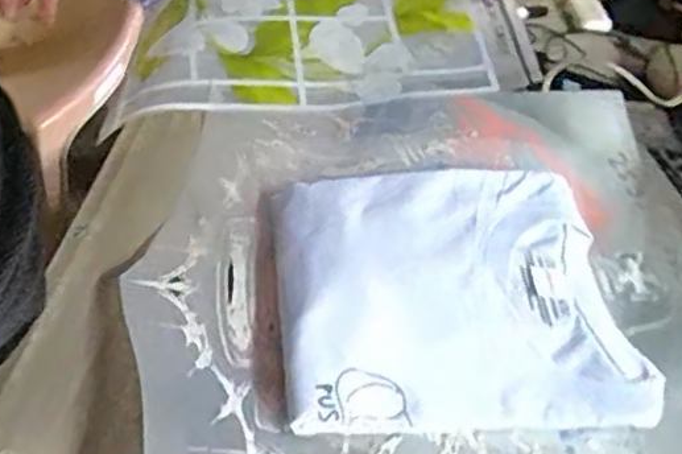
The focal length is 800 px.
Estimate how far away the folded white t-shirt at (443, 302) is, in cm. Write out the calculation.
Edge pixels: (285, 379), (665, 379)
True size: about 29.1 cm
Size in the image = 665 - 285 = 380 px
Distance from the camera = focal length * true size / size in the image = 800 * 29.1 / 380 = 61.3 cm
